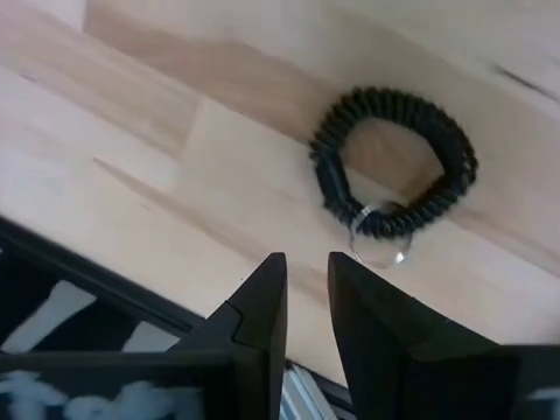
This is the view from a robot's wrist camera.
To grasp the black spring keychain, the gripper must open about 4.6 cm.
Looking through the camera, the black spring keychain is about 11.3 cm away.
